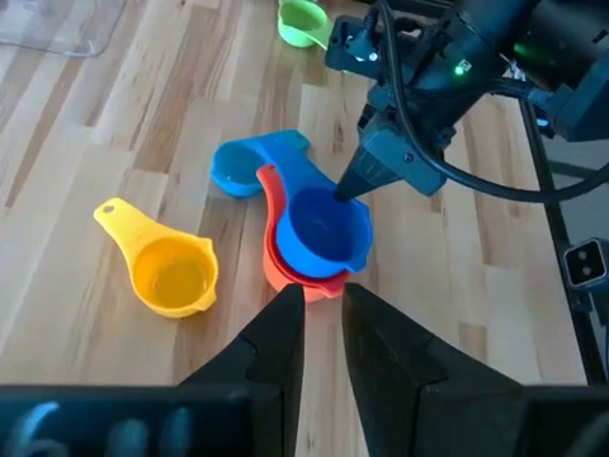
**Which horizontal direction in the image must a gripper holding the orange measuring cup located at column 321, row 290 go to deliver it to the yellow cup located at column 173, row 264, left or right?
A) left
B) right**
A)

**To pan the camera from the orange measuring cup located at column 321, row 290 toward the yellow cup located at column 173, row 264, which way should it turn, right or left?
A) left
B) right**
A)

